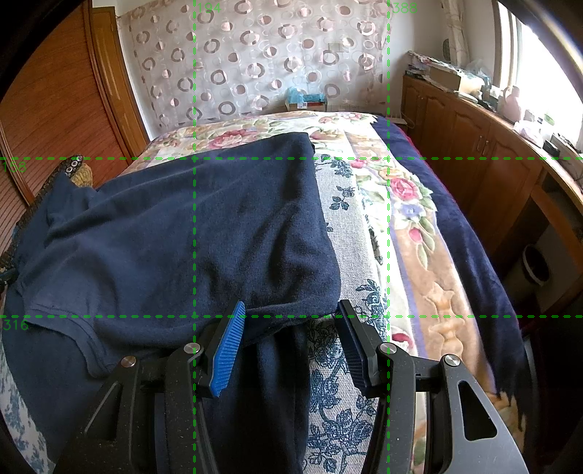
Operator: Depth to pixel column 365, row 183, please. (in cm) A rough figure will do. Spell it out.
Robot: Sixty-nine centimetres.
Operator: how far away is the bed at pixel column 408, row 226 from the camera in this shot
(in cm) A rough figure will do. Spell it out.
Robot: Fifty-five centimetres.
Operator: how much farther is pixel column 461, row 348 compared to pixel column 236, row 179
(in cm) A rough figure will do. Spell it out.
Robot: Ten centimetres.
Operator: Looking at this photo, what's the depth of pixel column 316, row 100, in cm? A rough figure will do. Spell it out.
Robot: One hundred fifty-one centimetres.
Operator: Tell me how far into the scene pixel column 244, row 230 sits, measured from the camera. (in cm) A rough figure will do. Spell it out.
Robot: Eighteen centimetres.
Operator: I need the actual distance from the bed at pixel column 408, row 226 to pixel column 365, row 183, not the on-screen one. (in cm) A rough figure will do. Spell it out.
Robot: Twenty-one centimetres.
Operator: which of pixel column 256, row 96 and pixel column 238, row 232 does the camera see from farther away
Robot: Pixel column 256, row 96.
